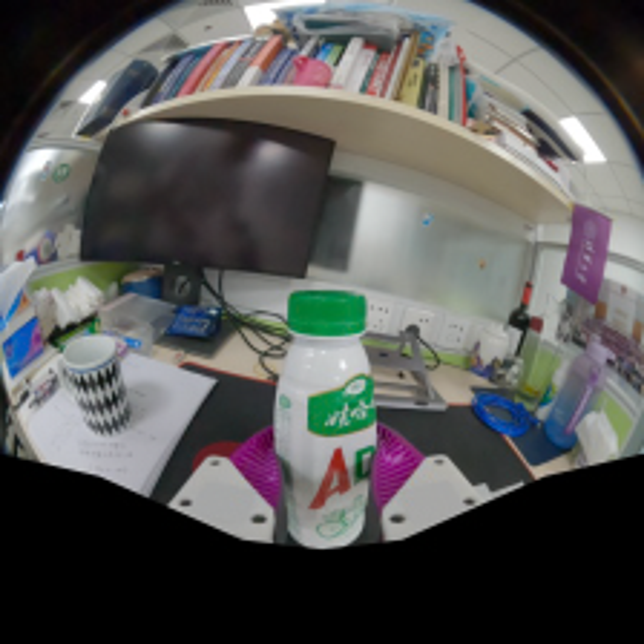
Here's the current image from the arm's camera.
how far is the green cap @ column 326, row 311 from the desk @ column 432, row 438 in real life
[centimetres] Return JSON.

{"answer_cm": 33.5}

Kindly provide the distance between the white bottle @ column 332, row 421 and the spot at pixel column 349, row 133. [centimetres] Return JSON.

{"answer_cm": 51.3}

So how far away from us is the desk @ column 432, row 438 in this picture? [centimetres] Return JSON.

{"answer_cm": 32.5}

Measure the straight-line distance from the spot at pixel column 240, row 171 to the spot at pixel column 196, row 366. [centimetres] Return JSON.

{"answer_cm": 38.2}

